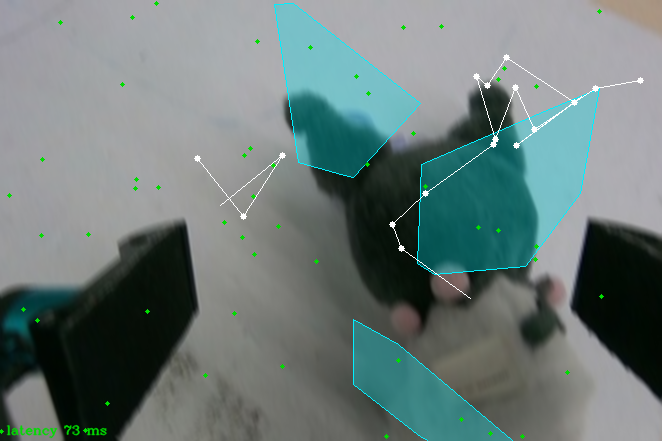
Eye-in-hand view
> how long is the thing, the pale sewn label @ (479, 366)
Roughly 2.1 cm.
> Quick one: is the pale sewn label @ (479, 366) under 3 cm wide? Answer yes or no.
Yes.
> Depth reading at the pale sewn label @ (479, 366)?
Roughly 10.2 cm from the viewpoint.
